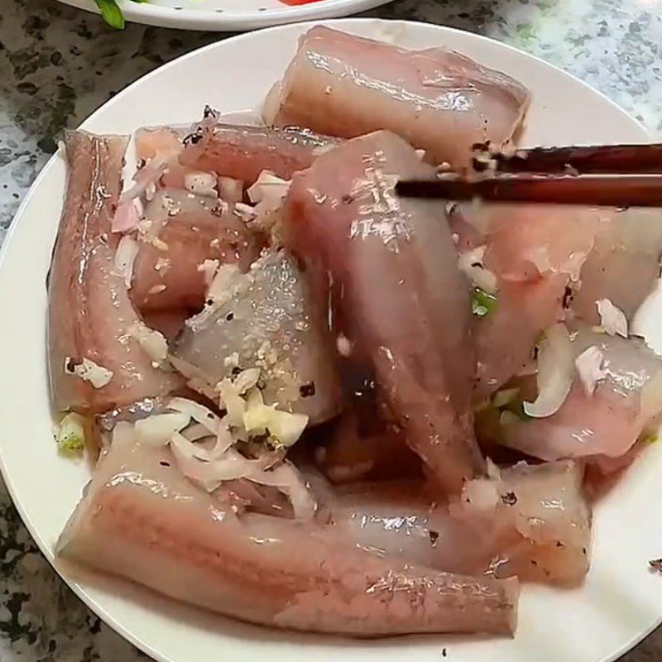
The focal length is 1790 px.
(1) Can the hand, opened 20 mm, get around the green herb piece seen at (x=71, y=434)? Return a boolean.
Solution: true
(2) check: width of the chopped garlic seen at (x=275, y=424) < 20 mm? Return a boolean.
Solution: true
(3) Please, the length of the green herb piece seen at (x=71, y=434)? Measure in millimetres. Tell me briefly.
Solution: I'd put the green herb piece seen at (x=71, y=434) at 13 mm.
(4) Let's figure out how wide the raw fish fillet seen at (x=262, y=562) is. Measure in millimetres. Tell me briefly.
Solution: About 31 mm, judging by the image.
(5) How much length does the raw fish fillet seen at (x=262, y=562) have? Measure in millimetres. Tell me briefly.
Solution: My estimate is 134 mm.
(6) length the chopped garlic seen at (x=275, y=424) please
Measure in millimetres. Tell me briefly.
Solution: It's 19 mm long.
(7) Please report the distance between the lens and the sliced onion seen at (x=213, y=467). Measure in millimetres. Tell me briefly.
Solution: Estimated at 544 mm.
